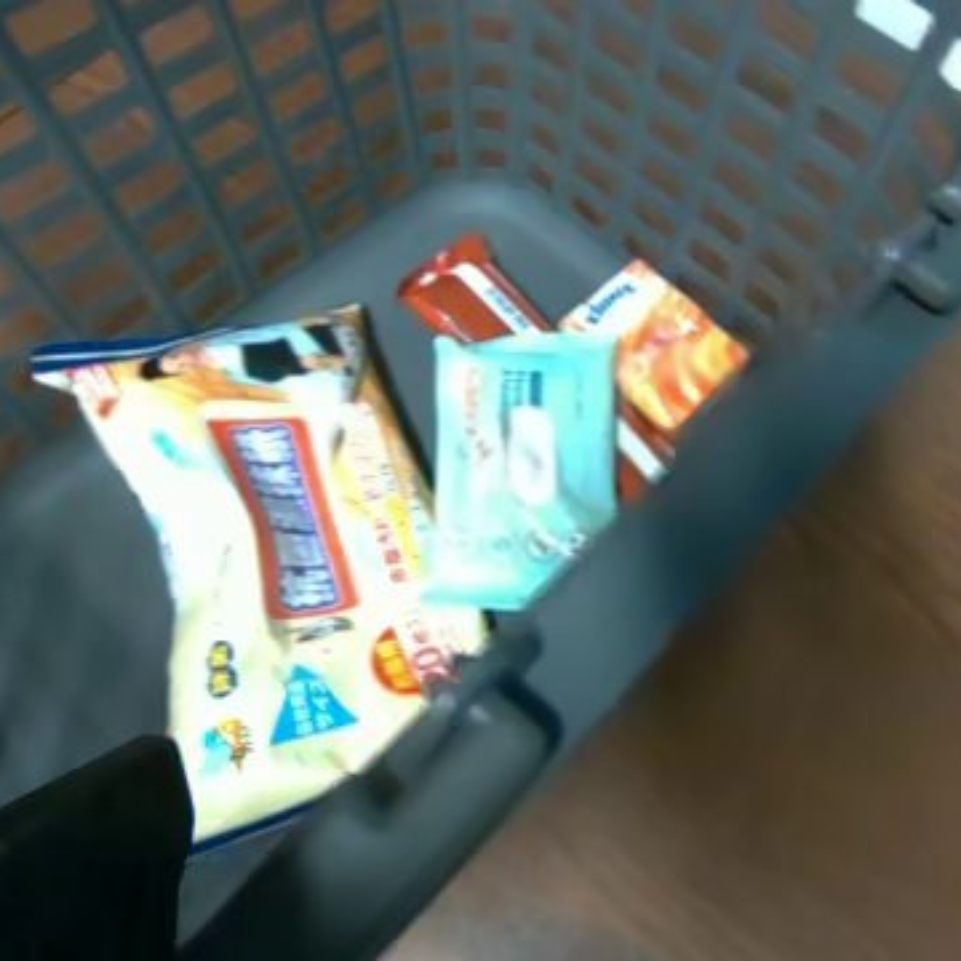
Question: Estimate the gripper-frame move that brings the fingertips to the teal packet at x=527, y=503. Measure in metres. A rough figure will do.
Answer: left by 0.03 / down by 0.10 / forward by 0.25

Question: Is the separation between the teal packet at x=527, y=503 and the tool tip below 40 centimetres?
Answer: Yes

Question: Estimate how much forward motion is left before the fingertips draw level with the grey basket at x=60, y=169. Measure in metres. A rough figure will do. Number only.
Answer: 0.25

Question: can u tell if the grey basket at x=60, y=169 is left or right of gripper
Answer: left

